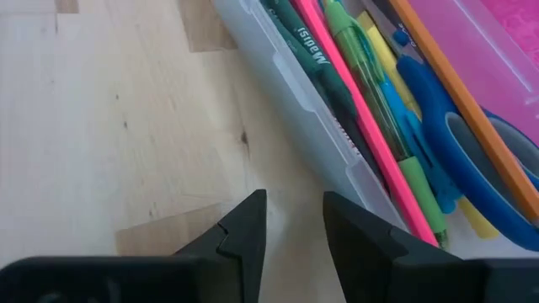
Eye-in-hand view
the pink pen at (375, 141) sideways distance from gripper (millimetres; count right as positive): +29
